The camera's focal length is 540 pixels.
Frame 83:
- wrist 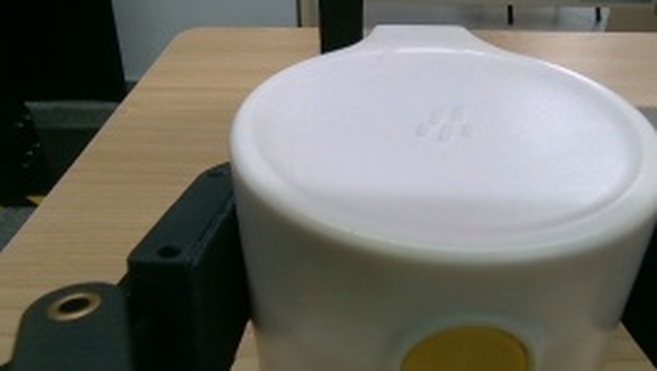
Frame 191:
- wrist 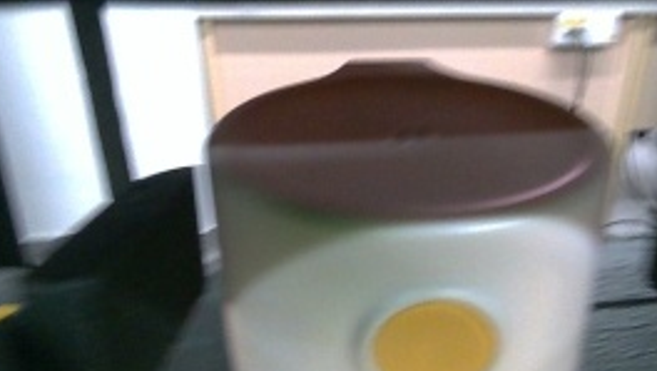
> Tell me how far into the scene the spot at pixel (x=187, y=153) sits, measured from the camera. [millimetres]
1471 millimetres.
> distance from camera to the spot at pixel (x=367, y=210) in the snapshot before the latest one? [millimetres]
63 millimetres.
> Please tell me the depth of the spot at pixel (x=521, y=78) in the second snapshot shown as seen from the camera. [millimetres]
1412 millimetres.
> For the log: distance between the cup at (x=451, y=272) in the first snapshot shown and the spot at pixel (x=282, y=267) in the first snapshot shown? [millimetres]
22 millimetres.
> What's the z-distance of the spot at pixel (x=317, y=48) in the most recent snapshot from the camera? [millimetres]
1362 millimetres.
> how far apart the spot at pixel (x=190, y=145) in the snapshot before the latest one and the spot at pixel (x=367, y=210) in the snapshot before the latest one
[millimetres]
312 millimetres.
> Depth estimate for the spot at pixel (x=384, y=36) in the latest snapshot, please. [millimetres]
1355 millimetres.
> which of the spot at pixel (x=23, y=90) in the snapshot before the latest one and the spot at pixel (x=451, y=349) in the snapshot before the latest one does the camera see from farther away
The spot at pixel (x=23, y=90) in the snapshot before the latest one.
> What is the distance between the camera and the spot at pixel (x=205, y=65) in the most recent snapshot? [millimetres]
1372 millimetres.
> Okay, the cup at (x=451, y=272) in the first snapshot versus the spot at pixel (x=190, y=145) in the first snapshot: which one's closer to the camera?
The cup at (x=451, y=272) in the first snapshot.
